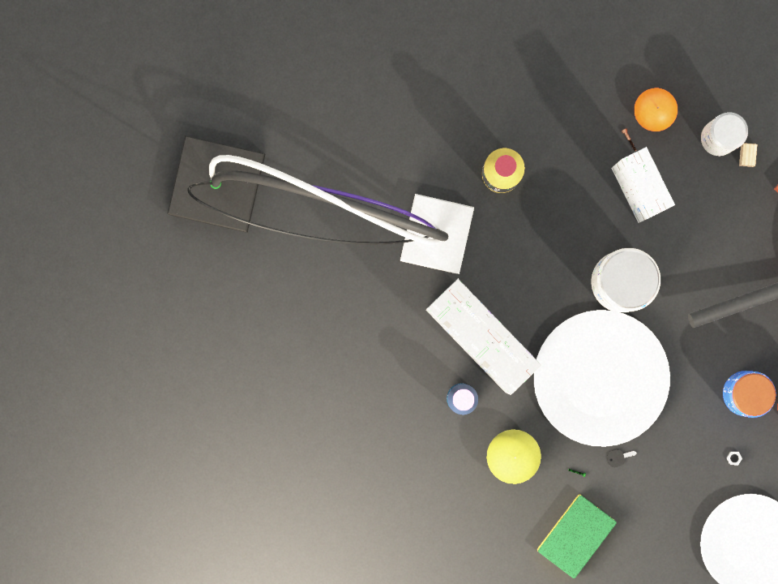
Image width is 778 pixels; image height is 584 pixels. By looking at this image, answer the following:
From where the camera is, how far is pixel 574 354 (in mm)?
3939

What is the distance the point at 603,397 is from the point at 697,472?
0.17m

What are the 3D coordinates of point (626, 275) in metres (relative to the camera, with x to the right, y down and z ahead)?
(0.335, -0.023, 3.799)

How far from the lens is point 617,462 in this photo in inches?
155.00

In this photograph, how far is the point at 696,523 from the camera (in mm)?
3938

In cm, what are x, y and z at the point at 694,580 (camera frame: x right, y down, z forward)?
(44.7, 42.1, 393.6)

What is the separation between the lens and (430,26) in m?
3.95

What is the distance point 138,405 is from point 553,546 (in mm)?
639

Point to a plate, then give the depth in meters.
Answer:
(602, 378), 3.939 meters

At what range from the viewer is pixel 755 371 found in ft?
12.64

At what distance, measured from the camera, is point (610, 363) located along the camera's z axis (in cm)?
393.9

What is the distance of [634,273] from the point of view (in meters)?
3.80

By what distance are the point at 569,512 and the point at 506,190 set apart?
476 mm

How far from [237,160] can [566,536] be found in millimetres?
726

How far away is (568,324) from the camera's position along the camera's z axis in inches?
154.64
